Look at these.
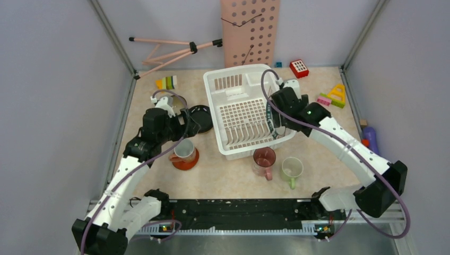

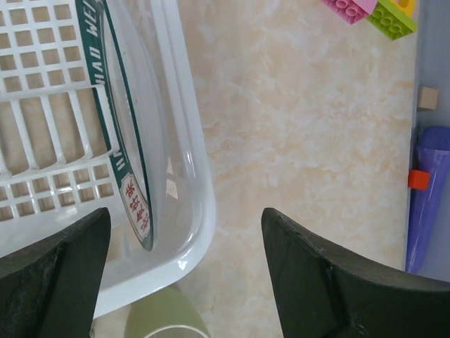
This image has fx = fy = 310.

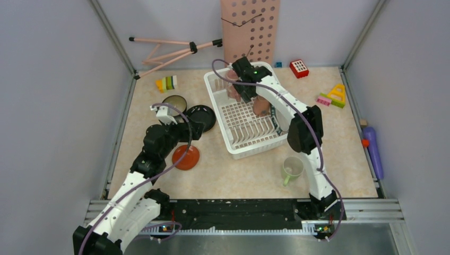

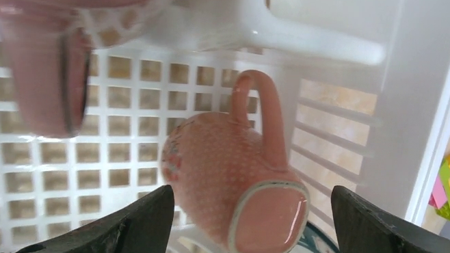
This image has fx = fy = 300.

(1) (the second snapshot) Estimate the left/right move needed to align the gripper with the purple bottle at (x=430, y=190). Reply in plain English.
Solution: Looks like 34.2 cm right.
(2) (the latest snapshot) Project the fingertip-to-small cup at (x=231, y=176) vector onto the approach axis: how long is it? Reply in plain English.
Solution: 1.0 cm or so.
